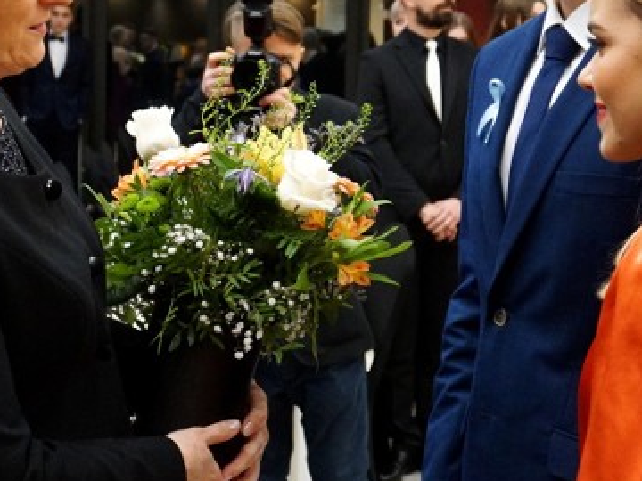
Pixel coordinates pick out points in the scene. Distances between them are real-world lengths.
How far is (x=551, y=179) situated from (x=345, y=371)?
253 cm

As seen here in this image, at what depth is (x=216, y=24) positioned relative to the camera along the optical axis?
10712 millimetres

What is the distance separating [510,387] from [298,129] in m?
0.42

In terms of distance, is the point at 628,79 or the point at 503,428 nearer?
the point at 628,79

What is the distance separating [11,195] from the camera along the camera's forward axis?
5.20 feet

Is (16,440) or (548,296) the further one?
(548,296)

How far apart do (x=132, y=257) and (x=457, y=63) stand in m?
4.42

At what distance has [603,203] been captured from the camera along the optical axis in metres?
1.92

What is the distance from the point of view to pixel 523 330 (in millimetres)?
1969

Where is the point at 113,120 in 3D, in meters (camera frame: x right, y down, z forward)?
(-1.45, -0.84, 10.71)

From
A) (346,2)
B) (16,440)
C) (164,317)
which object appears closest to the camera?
(16,440)

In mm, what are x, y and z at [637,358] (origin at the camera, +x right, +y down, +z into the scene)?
(294, 110, 1466)

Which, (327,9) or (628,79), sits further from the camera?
(327,9)

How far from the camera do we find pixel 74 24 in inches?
402

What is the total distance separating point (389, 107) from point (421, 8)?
0.41m

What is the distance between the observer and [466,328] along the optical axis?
227 cm

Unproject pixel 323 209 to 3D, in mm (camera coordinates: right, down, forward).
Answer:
(3, -37, 1840)

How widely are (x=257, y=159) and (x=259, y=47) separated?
210 cm

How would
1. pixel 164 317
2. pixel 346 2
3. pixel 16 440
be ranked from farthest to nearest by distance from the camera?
pixel 346 2 > pixel 164 317 > pixel 16 440

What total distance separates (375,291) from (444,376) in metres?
2.70

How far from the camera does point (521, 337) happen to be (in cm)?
197

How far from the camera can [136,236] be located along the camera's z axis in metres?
1.83

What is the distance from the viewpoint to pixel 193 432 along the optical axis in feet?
5.68
